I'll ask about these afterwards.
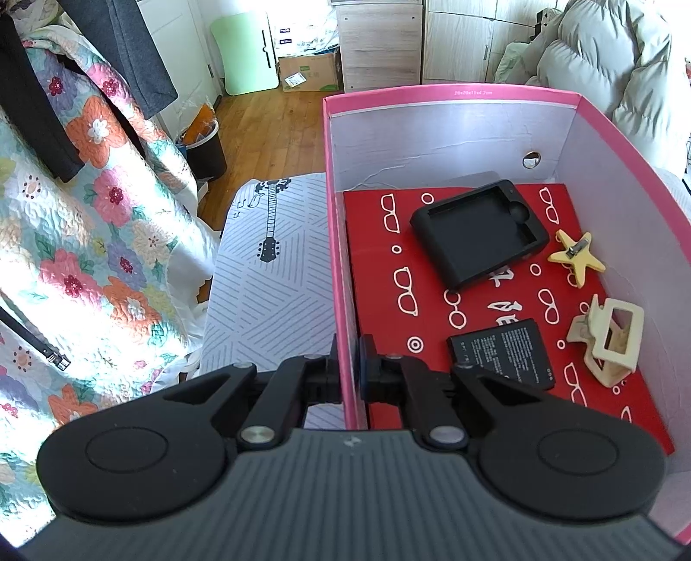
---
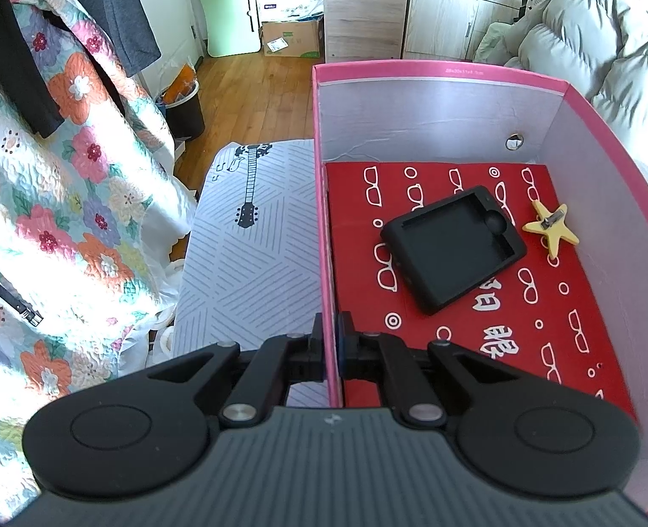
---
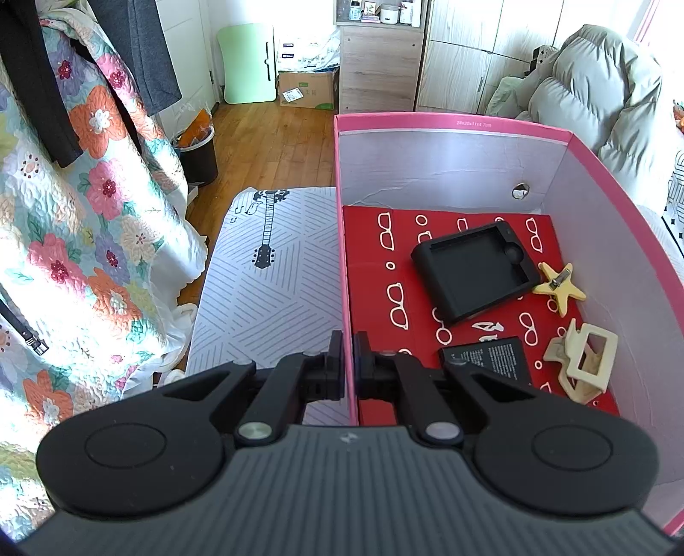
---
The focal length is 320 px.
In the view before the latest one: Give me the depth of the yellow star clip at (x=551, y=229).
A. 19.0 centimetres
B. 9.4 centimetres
A.
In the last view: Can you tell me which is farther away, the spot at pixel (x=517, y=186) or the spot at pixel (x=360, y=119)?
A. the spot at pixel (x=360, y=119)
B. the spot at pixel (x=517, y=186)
B.
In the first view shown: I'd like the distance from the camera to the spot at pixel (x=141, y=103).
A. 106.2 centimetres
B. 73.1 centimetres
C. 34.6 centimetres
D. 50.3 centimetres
D.
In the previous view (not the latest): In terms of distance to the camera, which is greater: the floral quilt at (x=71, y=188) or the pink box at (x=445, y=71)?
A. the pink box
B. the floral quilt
B.
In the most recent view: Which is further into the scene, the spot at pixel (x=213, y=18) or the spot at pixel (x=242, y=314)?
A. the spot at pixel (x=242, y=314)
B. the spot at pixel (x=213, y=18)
B.
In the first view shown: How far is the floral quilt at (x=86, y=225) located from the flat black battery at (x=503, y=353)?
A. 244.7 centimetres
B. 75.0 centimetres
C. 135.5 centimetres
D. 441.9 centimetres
B.
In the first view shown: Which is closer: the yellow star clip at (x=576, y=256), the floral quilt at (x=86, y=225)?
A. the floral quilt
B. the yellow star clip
B.
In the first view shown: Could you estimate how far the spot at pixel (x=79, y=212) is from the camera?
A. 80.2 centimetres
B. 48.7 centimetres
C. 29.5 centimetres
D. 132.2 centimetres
B.
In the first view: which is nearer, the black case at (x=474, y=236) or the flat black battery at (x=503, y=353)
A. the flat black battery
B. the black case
A.
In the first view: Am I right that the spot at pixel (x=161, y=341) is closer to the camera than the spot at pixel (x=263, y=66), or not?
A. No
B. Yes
B.
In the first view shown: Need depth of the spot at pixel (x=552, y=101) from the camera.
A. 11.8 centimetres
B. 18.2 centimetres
B.
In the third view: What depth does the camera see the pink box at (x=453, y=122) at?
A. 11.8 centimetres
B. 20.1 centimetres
B.
